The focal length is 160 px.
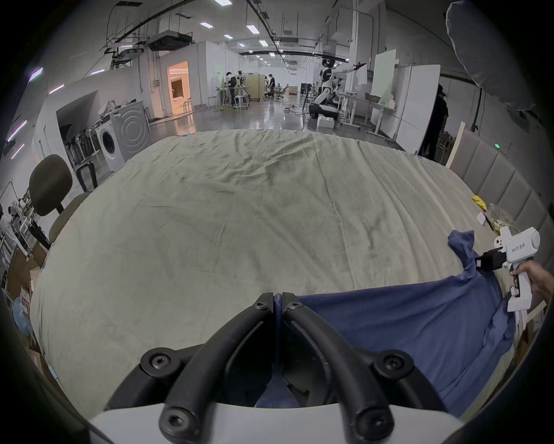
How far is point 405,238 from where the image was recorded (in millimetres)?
270

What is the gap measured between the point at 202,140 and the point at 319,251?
0.701 m

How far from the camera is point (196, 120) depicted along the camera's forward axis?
368.4 centimetres

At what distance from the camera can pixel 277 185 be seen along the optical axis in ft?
1.219

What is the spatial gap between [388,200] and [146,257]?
21.20 inches

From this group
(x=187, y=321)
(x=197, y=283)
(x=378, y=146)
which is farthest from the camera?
(x=378, y=146)

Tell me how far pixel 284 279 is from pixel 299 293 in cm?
2.8

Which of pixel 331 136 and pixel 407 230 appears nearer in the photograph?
pixel 407 230

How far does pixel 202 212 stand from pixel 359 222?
0.310 metres

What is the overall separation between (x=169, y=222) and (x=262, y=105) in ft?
19.319

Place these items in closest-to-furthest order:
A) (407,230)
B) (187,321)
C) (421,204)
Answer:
(187,321) → (407,230) → (421,204)

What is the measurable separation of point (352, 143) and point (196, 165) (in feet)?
2.130

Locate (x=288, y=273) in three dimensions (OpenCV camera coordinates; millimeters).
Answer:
(16, 71, 222)

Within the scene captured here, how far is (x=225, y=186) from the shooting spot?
366mm

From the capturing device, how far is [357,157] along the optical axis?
20.93 inches

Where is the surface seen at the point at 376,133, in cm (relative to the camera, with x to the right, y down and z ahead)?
(226.4, -203.7, 293.7)

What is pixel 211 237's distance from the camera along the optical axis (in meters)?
0.261

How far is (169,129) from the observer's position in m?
3.305

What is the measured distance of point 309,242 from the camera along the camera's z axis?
261 millimetres

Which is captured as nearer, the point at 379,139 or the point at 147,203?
the point at 147,203

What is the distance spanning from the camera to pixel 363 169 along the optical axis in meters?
0.464

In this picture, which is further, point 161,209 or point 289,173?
point 289,173

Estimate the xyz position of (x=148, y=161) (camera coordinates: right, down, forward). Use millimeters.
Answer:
(-537, -256, 515)
